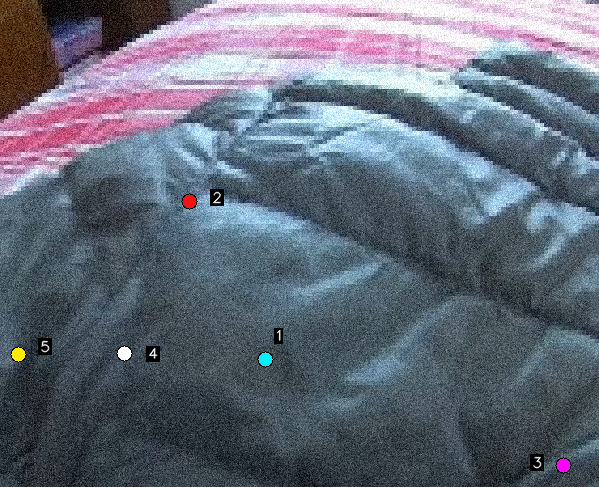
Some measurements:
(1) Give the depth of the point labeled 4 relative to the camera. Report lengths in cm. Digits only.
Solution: 10.5
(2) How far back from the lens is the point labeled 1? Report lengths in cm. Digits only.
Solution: 10.5
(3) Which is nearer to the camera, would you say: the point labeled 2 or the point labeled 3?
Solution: point labeled 3
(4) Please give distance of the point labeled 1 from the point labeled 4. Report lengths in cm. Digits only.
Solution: 3.2
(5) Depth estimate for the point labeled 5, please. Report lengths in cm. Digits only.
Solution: 10.5
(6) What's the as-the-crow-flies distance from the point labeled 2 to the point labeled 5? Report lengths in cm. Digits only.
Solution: 6.0
